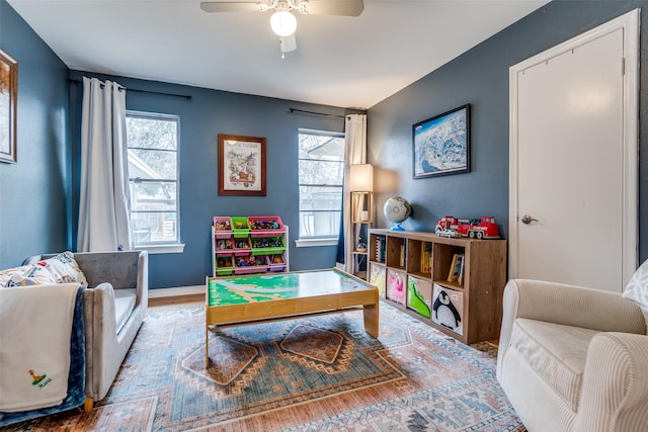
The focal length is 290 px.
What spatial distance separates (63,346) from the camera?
142cm

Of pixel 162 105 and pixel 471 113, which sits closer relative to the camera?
pixel 471 113

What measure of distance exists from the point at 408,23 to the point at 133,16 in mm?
2145

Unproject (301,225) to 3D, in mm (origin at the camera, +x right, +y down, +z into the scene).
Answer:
(-325, 130, 4199)

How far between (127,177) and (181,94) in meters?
1.17

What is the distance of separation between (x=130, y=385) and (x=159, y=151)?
2.67 metres

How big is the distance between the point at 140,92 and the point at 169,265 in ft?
6.67

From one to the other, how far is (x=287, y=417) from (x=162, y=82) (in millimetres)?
3687

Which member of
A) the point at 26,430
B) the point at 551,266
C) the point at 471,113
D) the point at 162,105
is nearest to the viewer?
the point at 26,430

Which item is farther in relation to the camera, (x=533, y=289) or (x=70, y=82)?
(x=70, y=82)

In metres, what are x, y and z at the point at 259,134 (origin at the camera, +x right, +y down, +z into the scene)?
(-0.85, -1.09, 3.90)

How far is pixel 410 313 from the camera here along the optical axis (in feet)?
9.45

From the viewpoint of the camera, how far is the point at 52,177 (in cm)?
272

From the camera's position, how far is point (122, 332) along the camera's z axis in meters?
1.88

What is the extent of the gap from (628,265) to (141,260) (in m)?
3.43

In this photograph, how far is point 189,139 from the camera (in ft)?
11.8

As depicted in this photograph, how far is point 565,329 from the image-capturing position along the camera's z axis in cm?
138

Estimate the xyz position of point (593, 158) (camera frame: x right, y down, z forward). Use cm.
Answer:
(174, -37, 189)

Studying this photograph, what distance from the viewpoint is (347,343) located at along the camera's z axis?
88.6 inches

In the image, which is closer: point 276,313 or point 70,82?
point 276,313

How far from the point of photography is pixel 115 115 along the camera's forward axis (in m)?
3.16

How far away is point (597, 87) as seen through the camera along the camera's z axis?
187cm

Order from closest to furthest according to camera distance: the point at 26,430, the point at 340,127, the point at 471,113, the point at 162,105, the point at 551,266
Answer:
the point at 26,430 < the point at 551,266 < the point at 471,113 < the point at 162,105 < the point at 340,127
